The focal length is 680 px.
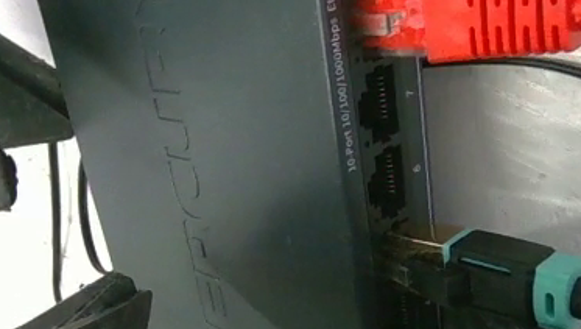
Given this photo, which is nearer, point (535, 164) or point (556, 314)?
point (556, 314)

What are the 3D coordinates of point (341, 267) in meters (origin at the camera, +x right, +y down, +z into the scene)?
(0.009, 0.018, 0.119)

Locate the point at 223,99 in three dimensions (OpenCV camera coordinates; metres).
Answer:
(-0.012, -0.012, 0.128)

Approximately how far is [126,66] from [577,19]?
0.091 m

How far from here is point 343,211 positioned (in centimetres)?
11.4

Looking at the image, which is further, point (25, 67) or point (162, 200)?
point (25, 67)

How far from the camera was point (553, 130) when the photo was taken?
0.128 meters

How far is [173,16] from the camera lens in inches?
5.12

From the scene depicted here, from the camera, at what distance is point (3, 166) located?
0.130m

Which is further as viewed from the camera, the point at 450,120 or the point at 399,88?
the point at 450,120

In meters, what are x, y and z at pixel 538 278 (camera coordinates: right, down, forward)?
(0.039, 0.018, 0.104)

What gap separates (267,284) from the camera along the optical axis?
0.455 ft

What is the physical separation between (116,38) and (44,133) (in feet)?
0.170

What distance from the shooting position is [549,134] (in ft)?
0.423

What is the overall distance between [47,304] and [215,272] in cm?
18.5

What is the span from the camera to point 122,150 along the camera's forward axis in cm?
16.3

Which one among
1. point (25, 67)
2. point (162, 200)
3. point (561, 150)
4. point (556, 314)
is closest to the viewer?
point (556, 314)

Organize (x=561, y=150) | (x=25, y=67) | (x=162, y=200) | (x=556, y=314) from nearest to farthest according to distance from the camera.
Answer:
(x=556, y=314) < (x=561, y=150) < (x=162, y=200) < (x=25, y=67)

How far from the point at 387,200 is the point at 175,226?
58 mm

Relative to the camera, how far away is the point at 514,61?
128mm

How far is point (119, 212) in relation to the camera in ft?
0.575

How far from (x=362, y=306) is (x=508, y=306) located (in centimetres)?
2.6

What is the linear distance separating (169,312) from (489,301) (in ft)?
0.306
